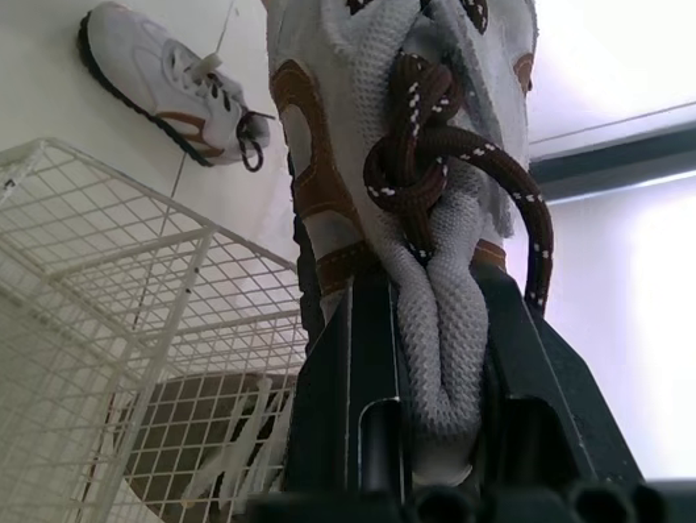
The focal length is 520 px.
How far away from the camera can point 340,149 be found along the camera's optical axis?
0.080 meters

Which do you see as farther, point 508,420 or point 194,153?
point 194,153

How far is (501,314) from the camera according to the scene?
68 millimetres

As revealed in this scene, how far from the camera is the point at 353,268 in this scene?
0.264ft

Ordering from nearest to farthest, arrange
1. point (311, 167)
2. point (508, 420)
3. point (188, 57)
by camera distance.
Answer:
point (508, 420)
point (311, 167)
point (188, 57)

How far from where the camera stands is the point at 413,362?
63 millimetres

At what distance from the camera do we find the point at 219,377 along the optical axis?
29.5 centimetres

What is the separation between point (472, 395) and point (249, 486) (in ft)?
0.670

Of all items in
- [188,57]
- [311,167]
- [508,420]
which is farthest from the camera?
[188,57]

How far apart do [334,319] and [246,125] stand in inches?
16.61

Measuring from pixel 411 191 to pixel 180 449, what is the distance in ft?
0.790

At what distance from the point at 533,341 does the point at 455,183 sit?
1.02 inches

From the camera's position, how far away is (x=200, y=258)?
0.795 feet

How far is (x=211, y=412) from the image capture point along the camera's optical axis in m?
0.275

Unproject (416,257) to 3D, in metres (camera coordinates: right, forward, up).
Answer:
(0.010, 0.072, 0.001)

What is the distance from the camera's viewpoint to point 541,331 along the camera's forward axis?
6.6cm

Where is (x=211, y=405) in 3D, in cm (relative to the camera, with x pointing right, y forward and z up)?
(-7.3, 28.1, -7.7)

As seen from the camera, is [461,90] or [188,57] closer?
[461,90]

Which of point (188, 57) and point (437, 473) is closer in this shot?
point (437, 473)

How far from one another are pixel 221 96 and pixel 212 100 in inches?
0.41

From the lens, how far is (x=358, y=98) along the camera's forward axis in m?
0.075

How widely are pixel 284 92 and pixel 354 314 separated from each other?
0.050 metres

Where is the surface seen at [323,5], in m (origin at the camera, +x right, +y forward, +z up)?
(-0.004, 0.085, 0.042)
